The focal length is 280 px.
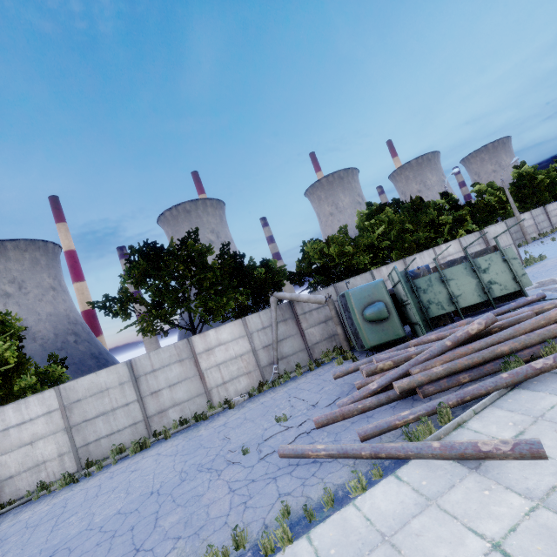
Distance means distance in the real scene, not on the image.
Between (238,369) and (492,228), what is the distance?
22.2 m

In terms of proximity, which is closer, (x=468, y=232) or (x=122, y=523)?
(x=122, y=523)

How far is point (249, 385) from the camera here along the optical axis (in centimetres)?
1455

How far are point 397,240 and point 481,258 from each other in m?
7.41

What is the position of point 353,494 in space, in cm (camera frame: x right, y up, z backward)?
(144, -413, -532)

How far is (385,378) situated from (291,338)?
24.9 feet

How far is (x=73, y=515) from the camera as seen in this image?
8406 mm

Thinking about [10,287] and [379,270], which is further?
[10,287]

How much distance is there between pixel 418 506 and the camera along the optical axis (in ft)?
15.3

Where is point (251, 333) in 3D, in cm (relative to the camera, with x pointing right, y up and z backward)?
(-143, -299, -1505)

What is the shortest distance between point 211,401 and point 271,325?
4825 millimetres

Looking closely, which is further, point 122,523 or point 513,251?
point 513,251

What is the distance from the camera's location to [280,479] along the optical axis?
659 centimetres

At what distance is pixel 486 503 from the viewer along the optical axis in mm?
4277

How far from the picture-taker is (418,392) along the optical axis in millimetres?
8016

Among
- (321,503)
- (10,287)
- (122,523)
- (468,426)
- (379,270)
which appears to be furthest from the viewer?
(10,287)

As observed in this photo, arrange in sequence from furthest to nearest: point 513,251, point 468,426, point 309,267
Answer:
point 309,267, point 513,251, point 468,426

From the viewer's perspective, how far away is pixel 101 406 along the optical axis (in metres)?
12.5

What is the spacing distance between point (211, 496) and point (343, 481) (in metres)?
3.44

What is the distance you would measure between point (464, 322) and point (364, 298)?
12.8 ft

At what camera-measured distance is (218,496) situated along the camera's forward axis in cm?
681

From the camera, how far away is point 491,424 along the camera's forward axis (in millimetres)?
5926

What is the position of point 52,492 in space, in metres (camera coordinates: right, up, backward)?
(-8.72, -8.25, -10.76)
